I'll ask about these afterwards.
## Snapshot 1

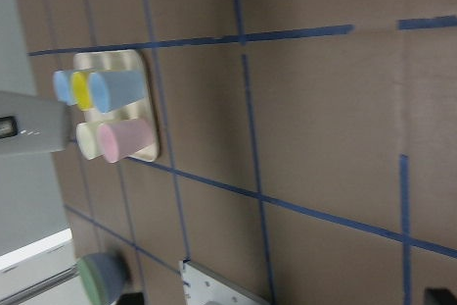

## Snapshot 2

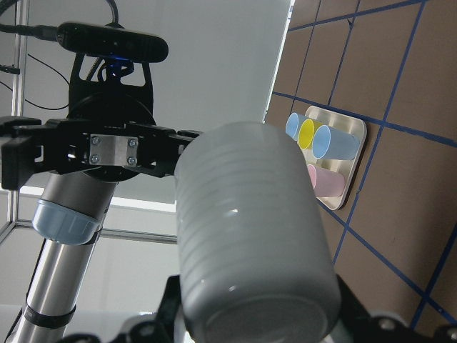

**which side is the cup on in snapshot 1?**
left

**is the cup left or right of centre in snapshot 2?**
right

